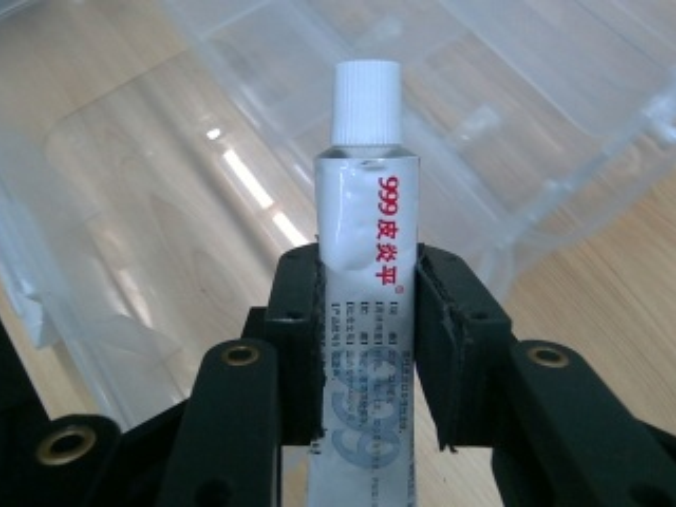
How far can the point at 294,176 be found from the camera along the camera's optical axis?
1.111ft

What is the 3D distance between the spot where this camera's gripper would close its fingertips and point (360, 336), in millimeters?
21

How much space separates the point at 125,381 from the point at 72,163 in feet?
0.564

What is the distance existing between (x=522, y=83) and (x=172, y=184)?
285 mm

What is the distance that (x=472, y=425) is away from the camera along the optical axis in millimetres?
77

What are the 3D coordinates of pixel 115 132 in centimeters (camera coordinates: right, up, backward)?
(-17.3, 9.4, -35.2)

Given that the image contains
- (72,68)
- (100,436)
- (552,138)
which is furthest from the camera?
(72,68)

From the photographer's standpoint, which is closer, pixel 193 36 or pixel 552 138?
pixel 552 138

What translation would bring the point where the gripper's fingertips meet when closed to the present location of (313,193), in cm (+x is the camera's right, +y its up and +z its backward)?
(-2.4, 5.0, -22.1)

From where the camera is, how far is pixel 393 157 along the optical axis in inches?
3.53

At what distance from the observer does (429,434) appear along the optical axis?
27.8cm

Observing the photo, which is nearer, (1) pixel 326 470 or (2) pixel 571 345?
(1) pixel 326 470

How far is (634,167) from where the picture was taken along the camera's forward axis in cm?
34.1

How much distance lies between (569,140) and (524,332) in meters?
0.155

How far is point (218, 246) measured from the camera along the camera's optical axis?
1.048ft

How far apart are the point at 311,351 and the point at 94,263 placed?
290 millimetres

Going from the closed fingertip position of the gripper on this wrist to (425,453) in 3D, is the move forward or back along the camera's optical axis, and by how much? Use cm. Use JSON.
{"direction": "forward", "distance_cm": 16.2}

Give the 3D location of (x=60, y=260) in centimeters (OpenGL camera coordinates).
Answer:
(-19.4, -0.5, -31.5)

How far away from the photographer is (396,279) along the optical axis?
0.093 m

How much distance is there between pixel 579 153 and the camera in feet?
1.132

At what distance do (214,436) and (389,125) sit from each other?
67mm

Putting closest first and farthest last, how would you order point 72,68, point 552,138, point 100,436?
point 100,436
point 552,138
point 72,68

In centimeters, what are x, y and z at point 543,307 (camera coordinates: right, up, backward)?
(13.6, -3.6, -30.5)

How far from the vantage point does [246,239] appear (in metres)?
0.321

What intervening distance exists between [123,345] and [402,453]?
0.251m

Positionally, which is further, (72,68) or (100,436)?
(72,68)

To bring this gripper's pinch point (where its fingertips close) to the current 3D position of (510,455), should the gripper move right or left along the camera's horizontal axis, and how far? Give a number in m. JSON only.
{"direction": "right", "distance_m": 0.020}
